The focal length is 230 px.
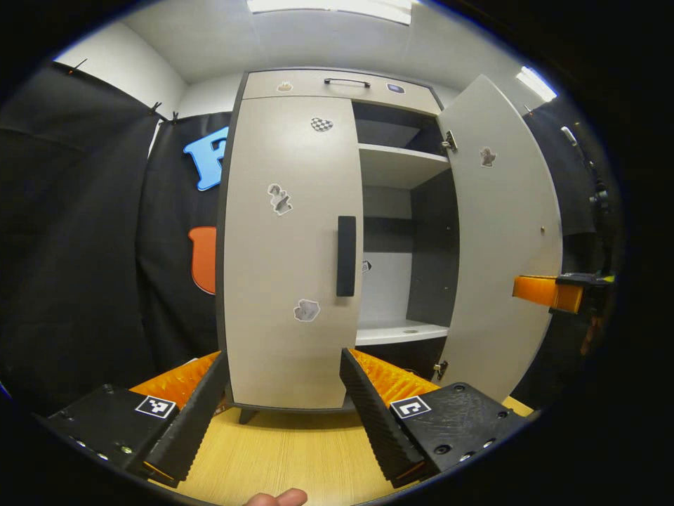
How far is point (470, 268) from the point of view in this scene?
1.313ft

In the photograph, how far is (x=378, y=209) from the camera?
680mm

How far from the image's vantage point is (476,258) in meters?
0.381

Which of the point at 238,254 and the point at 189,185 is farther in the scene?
the point at 189,185

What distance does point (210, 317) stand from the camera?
703mm

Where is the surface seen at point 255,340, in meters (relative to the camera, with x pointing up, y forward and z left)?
(-0.179, 0.353, 0.140)

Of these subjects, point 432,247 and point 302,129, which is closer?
point 302,129

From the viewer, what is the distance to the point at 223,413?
373mm

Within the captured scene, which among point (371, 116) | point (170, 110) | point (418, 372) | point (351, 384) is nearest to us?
point (351, 384)

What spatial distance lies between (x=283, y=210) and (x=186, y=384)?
1.065ft

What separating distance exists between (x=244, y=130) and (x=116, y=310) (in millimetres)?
746

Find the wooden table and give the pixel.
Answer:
(279, 450)

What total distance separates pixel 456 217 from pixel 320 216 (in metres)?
0.315

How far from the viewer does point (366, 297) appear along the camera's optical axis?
695 mm

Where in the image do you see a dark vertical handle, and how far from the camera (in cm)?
(345, 256), 34.5 cm

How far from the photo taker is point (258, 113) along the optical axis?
35.0 cm

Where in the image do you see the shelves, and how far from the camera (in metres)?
[399, 165], 0.481 metres

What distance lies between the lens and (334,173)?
37.2 centimetres

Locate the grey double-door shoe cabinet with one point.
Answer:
(293, 84)

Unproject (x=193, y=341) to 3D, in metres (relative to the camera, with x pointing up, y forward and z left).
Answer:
(-0.405, 0.685, 0.546)

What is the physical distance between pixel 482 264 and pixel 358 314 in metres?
0.259
